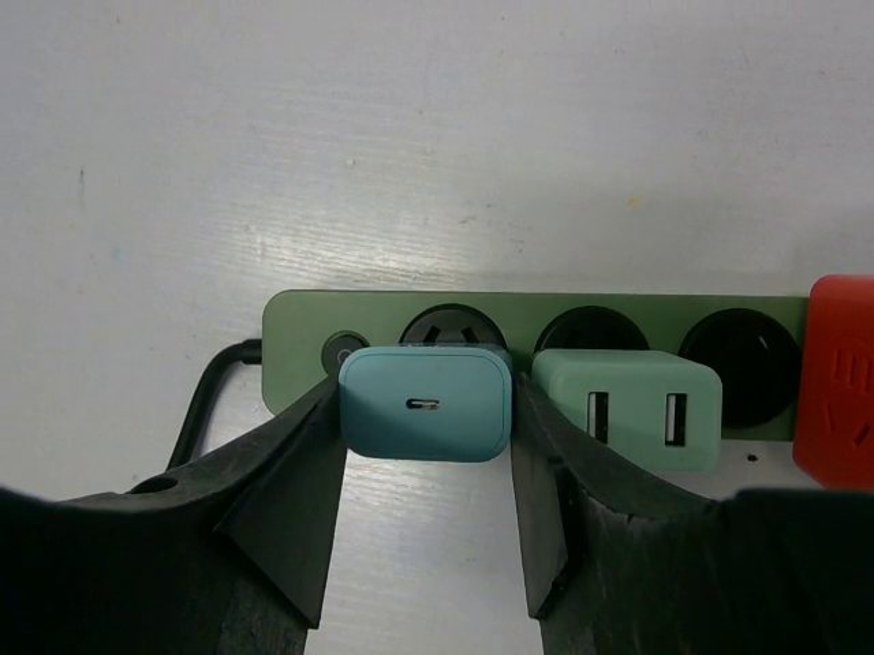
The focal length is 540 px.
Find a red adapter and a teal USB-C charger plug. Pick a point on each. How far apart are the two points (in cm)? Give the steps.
Red adapter: pixel (833, 449), depth ≈ 13.7 cm
Teal USB-C charger plug: pixel (434, 403), depth ≈ 13.2 cm
Gap across the image ≈ 10.4 cm
Depth gap = 13.7 - 13.2 = 0.5 cm
Straight-line distance = √(gap across the image² + depth gap²) = √(10.4² + 0.5²) = 10.4 cm
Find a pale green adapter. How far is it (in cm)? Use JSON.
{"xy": [650, 403], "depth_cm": 12.7}
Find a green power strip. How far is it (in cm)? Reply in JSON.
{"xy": [302, 319], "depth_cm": 16.8}
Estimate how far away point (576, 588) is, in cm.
6.8
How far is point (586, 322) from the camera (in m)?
0.155
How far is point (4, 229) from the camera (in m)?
0.204
